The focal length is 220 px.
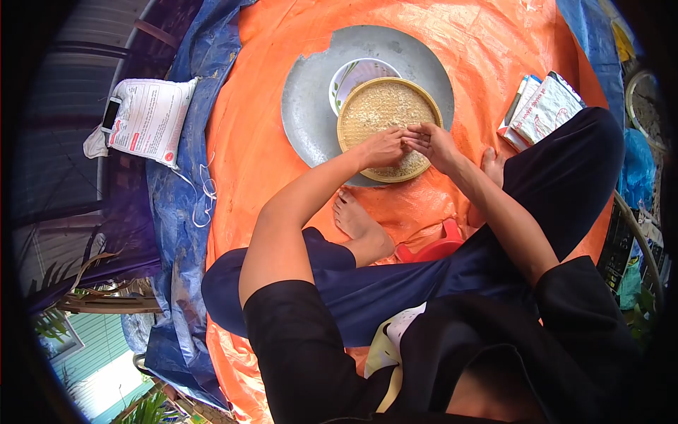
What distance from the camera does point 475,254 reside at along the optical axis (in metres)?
0.353

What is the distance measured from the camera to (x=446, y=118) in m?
0.520

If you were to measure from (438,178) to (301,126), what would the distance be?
1.429 ft

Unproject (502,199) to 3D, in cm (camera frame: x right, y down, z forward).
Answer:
(25.5, -0.9, 29.0)

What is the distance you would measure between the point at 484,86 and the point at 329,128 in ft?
1.617

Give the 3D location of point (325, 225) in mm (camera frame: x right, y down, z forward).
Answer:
(-65, 62, 658)

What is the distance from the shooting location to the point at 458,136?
540 mm

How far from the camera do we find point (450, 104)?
0.502m

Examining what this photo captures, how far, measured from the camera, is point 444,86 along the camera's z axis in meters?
0.493

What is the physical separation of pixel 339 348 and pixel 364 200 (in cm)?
49.1

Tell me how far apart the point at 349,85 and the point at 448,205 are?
0.453 m

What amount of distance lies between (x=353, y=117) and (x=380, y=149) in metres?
0.127

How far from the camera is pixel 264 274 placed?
0.682 feet

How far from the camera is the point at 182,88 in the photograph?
0.641 metres

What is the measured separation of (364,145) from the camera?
47.3 cm

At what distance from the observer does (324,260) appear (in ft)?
1.185

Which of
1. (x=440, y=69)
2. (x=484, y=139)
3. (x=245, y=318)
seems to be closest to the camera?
(x=245, y=318)

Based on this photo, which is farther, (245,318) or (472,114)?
(472,114)

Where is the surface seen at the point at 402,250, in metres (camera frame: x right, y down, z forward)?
(0.160, 0.132, 0.603)

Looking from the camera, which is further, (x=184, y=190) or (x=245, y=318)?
(x=184, y=190)

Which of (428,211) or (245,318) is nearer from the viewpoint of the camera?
(245,318)

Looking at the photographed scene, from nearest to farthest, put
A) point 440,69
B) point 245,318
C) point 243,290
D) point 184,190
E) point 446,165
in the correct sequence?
1. point 245,318
2. point 243,290
3. point 446,165
4. point 440,69
5. point 184,190

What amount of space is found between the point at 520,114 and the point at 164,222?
1485 mm
